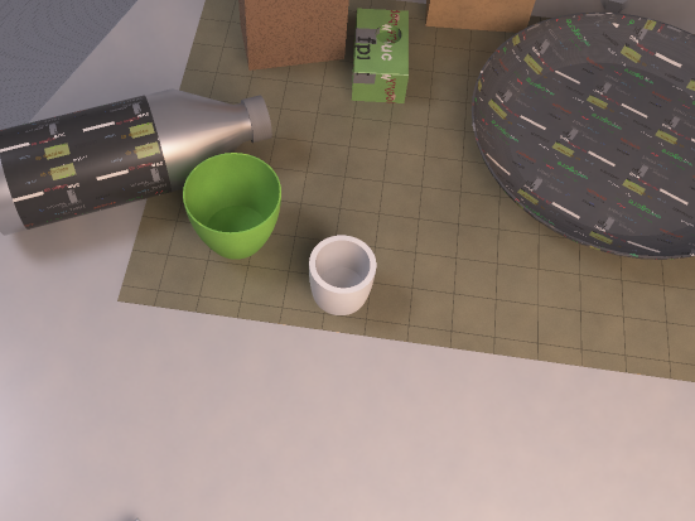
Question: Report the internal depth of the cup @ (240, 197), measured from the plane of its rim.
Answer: 4.5 centimeters.

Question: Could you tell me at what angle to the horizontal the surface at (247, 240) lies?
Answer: 83 deg.

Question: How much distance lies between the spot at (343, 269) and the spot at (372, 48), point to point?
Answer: 17.3 centimeters.

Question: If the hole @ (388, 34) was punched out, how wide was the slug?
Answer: 2.0 centimeters.

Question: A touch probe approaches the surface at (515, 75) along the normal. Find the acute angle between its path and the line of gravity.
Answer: 29 deg.

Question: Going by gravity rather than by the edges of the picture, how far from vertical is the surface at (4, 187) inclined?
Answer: 46 deg.

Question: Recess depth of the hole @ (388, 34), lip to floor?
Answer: 0.7 centimeters.

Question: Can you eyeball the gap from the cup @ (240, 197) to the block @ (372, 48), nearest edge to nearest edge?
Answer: 11.3 centimeters.

